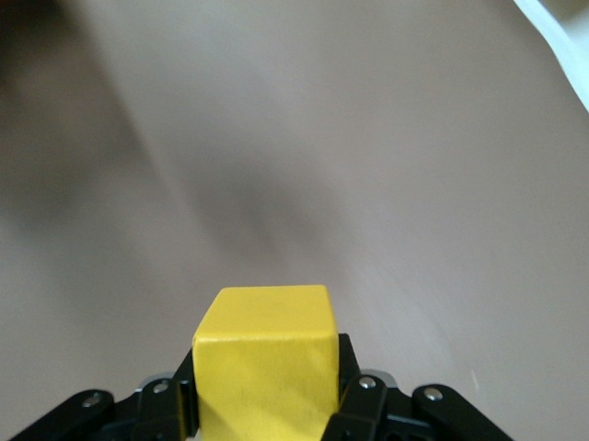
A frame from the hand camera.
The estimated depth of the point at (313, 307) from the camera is 14 cm.
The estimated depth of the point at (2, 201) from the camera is 36 cm.
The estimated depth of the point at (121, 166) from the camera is 35 cm.
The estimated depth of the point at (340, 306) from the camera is 33 cm.
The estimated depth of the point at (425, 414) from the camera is 10 cm.
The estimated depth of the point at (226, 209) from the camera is 34 cm.
